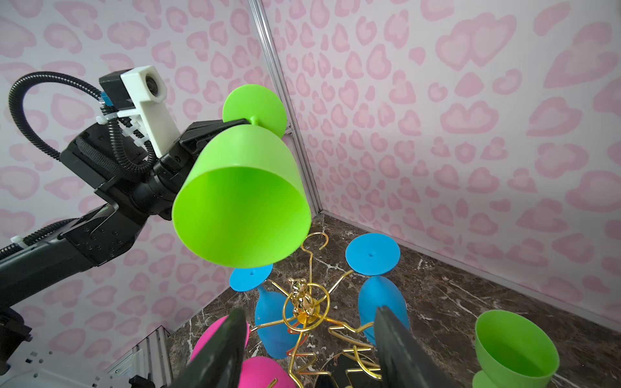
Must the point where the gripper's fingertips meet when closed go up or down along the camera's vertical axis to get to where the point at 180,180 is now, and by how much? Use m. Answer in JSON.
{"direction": "up", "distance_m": 0.066}

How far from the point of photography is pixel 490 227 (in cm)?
51.7

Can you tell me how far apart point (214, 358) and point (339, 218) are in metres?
0.886

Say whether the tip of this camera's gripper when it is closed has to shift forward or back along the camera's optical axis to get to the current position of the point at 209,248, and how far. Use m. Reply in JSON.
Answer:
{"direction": "forward", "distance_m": 0.047}

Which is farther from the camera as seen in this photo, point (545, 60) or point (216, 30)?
point (216, 30)

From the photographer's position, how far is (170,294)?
740 mm

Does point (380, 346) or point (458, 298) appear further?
point (458, 298)

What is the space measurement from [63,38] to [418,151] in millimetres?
886

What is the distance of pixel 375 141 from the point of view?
2.131ft

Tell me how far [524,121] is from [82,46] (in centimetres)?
96.4

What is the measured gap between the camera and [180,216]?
12.8 centimetres

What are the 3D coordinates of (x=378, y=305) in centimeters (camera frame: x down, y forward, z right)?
(15.8, 33.4, 10.8)

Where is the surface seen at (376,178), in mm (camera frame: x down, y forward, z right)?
(-51, 714, 224)

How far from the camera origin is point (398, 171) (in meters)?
0.638

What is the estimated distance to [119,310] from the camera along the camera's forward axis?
658mm

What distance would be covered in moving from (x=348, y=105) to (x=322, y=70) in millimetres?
132

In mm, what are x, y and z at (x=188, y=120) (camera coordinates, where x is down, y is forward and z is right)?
(-219, 680, -378)

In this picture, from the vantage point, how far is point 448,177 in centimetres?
53.8

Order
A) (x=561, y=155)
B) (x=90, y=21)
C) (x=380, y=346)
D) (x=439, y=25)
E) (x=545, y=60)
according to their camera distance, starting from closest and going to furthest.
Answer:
(x=380, y=346)
(x=545, y=60)
(x=561, y=155)
(x=439, y=25)
(x=90, y=21)

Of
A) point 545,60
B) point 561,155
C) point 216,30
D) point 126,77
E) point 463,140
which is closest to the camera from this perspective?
point 126,77

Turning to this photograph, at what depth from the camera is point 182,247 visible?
73.9cm

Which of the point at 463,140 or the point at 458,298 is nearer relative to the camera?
the point at 463,140

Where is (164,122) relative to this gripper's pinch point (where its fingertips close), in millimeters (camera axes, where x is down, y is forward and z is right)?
(-127, 147, -160)

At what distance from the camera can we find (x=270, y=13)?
0.717m

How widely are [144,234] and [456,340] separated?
858 mm

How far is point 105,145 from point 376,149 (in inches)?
23.91

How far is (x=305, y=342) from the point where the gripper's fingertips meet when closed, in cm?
54.4
